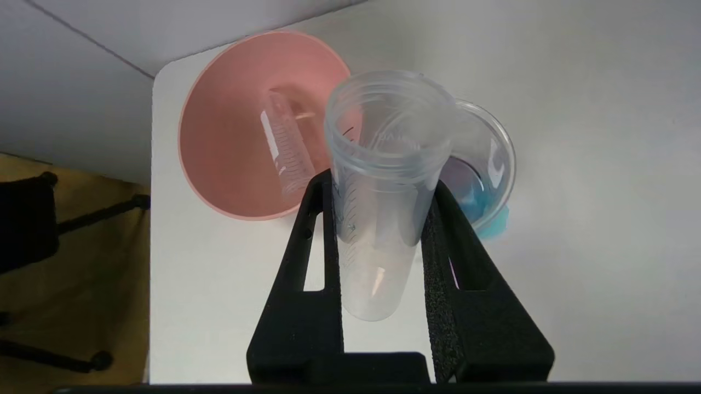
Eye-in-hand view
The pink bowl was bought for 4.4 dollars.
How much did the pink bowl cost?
The pink bowl cost 4.4 dollars.
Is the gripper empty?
No, it isn't.
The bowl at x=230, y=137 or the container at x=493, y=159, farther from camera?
the bowl
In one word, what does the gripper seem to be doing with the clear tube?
Holding
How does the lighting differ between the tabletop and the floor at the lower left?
The tabletop is brighter; the floor is dim.
